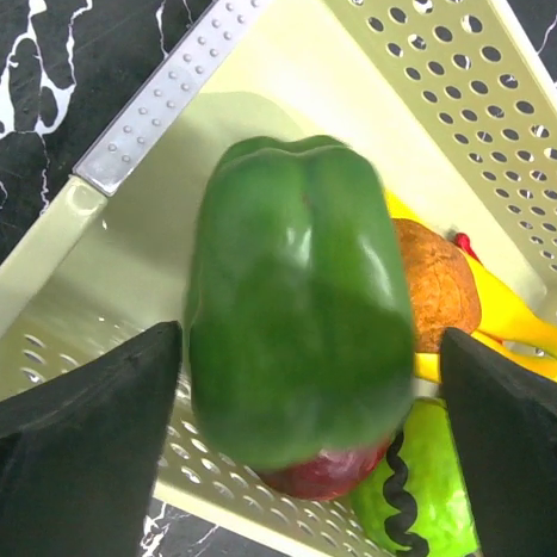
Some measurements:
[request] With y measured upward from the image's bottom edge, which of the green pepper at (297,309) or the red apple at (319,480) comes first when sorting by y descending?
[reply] the green pepper
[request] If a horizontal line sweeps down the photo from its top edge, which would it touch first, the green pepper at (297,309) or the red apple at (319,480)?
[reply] the green pepper
